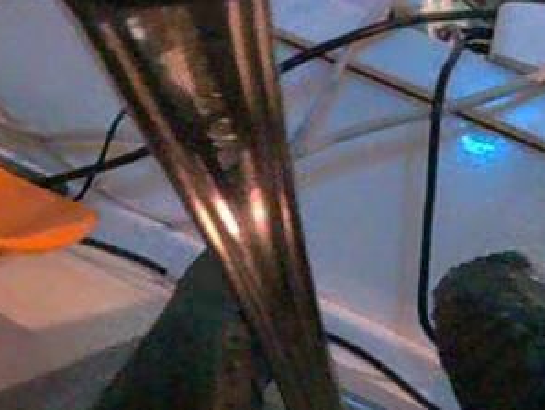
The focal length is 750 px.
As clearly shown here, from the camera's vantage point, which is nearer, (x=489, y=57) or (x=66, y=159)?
(x=489, y=57)

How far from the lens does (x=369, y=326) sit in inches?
20.43

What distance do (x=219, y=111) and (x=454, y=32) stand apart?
0.482 meters

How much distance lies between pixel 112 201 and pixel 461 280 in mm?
483

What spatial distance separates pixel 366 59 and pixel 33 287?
261mm

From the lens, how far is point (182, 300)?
0.282ft

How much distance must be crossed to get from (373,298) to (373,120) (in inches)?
5.02

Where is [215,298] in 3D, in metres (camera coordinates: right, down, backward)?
(-0.006, 0.011, -0.085)

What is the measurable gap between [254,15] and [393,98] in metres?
0.453

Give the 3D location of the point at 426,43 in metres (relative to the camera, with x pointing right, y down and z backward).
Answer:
(0.105, -0.110, -0.496)

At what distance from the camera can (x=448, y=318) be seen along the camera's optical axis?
101mm

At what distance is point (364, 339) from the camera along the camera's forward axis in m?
0.516

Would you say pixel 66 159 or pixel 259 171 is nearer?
pixel 259 171

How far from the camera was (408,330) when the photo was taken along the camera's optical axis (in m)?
0.513

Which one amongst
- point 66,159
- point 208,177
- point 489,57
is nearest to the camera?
point 208,177

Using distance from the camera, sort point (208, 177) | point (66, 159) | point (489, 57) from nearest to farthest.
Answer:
point (208, 177), point (489, 57), point (66, 159)

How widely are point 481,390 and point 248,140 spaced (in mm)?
40

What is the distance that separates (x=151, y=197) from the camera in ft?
1.834

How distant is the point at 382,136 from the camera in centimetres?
50.8

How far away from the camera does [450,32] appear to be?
0.517m

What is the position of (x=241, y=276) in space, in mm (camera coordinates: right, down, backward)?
(-3, 7, -73)

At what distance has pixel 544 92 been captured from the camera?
0.471 metres

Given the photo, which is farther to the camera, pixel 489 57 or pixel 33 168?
pixel 33 168
